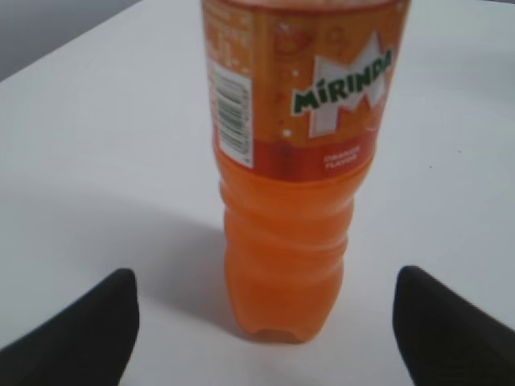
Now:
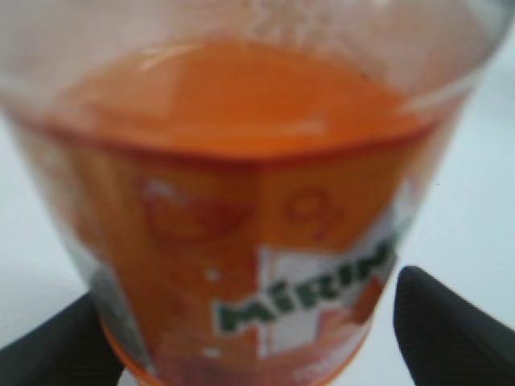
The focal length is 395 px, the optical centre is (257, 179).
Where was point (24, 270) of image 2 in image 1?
[118, 196]
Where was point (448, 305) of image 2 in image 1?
on the gripper
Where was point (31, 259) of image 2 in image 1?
[122, 189]
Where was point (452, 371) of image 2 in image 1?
on the gripper
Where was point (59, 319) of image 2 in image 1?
on the gripper
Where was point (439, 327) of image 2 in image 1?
on the gripper
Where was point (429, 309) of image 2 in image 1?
on the gripper
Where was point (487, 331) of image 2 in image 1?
on the gripper
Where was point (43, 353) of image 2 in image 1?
on the gripper
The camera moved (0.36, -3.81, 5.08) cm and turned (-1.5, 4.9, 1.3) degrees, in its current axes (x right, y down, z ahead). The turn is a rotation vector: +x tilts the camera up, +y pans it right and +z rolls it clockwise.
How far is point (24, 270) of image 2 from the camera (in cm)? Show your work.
In image 1: (118, 196)
Lens distortion: small
Corrected for the turn = (118, 196) rotated by (1.5, -4.9, -1.3) degrees = (79, 190)
Shift in y = 190 - 270 = -80 px
Pixels from centre = 190 - 179 = 11 px
Depth = (focal length × move down - pixels from centre × move ahead) / shift = (395 × (-3.81) - 11 × 5.08) / (-80) = (-1504.95 - 55.88) / (-80) = -1560.83 / (-80) = 19.5 cm
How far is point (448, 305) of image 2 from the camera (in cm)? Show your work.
In image 1: it moves with the camera, so can't triangulate
Depth by eye ≈ 9.3 cm
